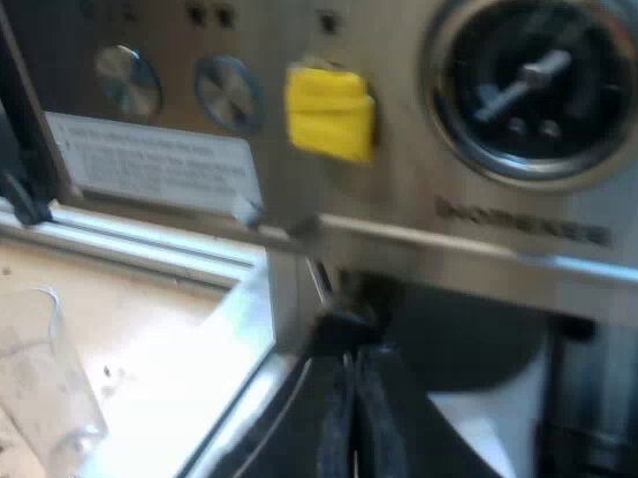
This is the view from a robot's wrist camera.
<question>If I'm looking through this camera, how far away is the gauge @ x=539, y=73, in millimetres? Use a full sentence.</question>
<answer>Along the camera's viewing axis, the gauge @ x=539, y=73 is 145 millimetres out.</answer>
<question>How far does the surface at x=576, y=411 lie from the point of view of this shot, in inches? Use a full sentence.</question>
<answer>The range from the camera to the surface at x=576, y=411 is 13.4 inches.</answer>
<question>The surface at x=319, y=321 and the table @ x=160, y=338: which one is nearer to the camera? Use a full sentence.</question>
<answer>The surface at x=319, y=321 and the table @ x=160, y=338 differ in depth, and the closer of them is the surface at x=319, y=321.</answer>
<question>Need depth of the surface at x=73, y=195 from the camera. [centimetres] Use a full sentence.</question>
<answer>Seen from the camera, the surface at x=73, y=195 lies at a depth of 22.9 centimetres.</answer>
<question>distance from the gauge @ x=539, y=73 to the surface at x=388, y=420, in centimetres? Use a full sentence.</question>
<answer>The real-world distance between the gauge @ x=539, y=73 and the surface at x=388, y=420 is approximately 8.8 centimetres.</answer>
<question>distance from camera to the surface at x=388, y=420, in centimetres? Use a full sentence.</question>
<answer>The estimated depth of the surface at x=388, y=420 from the camera is 9.0 centimetres.</answer>
